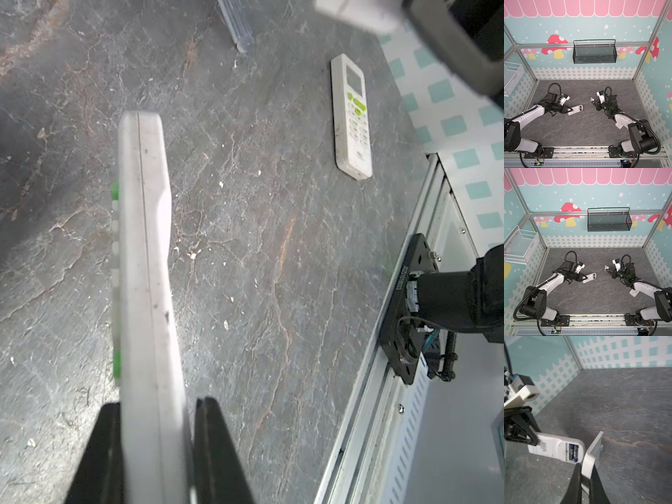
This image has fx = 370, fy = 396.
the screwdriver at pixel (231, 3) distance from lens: 33.2 centimetres
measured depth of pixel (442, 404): 56.3 centimetres
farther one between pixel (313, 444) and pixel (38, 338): pixel (313, 444)
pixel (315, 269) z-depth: 38.1 centimetres
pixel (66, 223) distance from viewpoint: 18.7 centimetres
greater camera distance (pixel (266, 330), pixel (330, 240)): pixel (330, 240)
